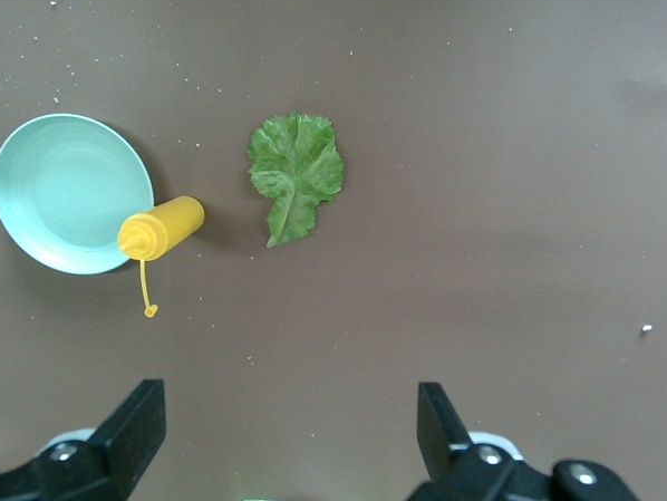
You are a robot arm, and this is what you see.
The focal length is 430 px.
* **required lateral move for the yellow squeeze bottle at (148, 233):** Left
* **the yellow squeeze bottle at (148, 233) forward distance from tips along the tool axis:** 246 mm
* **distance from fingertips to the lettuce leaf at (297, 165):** 392 mm
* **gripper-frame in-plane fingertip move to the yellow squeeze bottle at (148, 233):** 151 mm left and 33 mm up
